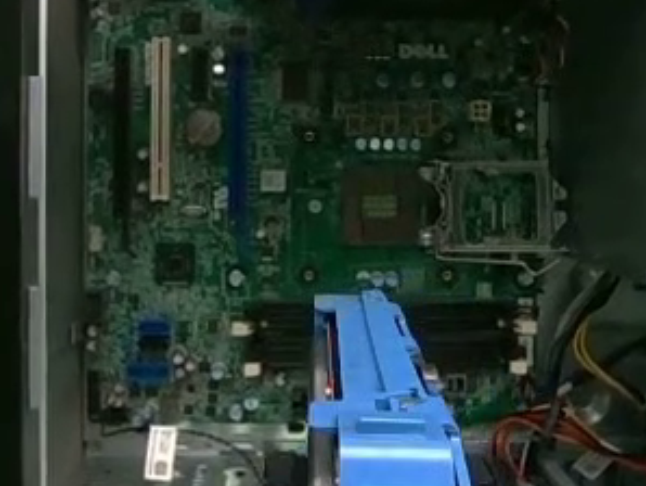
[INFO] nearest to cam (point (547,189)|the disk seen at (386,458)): The disk seen at (386,458).
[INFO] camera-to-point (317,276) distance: 46.6 cm.
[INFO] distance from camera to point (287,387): 47.1 cm.
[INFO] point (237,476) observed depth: 45.0 cm.
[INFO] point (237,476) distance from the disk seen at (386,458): 33.9 cm.
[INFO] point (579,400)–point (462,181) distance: 13.8 cm.
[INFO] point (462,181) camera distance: 46.2 cm.
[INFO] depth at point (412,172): 46.2 cm.
